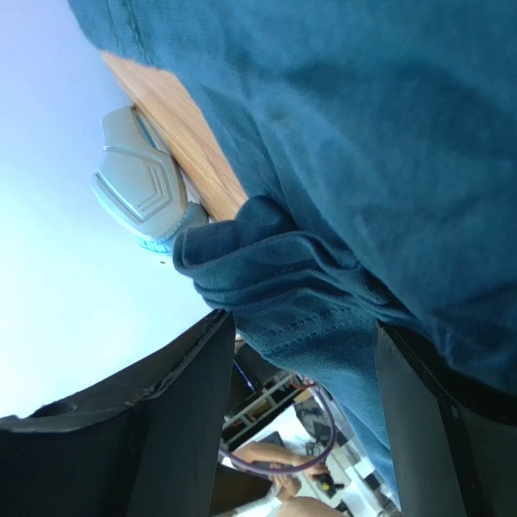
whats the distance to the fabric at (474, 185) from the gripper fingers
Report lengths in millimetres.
approx 79 millimetres

